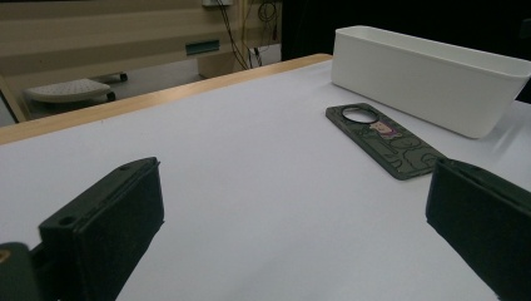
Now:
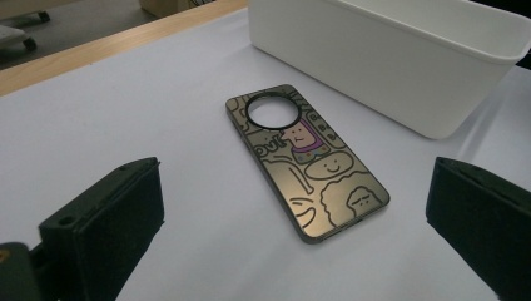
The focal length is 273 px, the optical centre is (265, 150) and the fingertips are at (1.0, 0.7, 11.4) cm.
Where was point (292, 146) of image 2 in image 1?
[377, 132]
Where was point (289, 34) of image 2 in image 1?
[366, 72]
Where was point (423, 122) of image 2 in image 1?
[465, 125]
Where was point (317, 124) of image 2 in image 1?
[391, 123]
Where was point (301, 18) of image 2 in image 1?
[376, 61]
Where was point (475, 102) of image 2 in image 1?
[501, 108]
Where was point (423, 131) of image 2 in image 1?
[464, 132]
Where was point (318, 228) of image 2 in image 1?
[405, 169]
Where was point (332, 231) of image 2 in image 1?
[415, 172]
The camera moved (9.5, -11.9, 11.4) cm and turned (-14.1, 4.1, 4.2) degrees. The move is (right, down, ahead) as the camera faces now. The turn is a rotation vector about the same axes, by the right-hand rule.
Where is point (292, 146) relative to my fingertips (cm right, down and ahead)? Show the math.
In image 1: (377, 132)
Lens distortion: small
With the camera's turn undone = (377, 132) rotated by (14.1, -4.1, -4.2) degrees = (356, 56)
Disparity in y = 56 - 146 = -90 px
Pixels from centre = 56 - 150 = -94 px
Depth = (focal length × move down - pixels from centre × move ahead) / disparity = (273 × (-11.9) - (-94) × 11.4) / (-90) = (-3248.7 - (-1071.6)) / (-90) = -2177.1 / (-90) = 24.2 cm
Right of the camera = (x - centre x) × depth / focal length = (292 - 265) × 24.2 / 273 = 2.4 cm
Down from the camera = (y - centre y) × depth / focal length = (146 - 150) × 24.2 / 273 = -0.4 cm
From the fingertips = (right, down, depth) - fingertips = (2.4, -0.4, 24.2) - (1.0, 0.7, 11.4) = (1.4, -1.1, 12.8) cm
Between the fingers? no
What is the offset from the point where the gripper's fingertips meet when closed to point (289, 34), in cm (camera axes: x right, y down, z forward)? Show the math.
In image 1: (366, 72)
Lens distortion: small
With the camera's turn undone = (366, 72) rotated by (14.1, -4.1, -4.2) degrees = (345, -12)
Disparity in x = 345 - 289 = 56 px
Pixels from centre = 345 - 265 = 80 px
Depth = (focal length × move right - pixels from centre × move ahead) / disparity = (273 × 9.5 - 80 × 11.4) / 56 = (2593.5 - 912) / 56 = 1681.5 / 56 = 30.0 cm
Right of the camera ≈ 2.7 cm
Down from the camera ≈ -12.9 cm
From the fingertips = (right, down, depth) - fingertips = (2.7, -12.9, 30.0) - (1.0, 0.7, 11.4) = (1.7, -13.6, 18.6) cm
Between the fingers? no
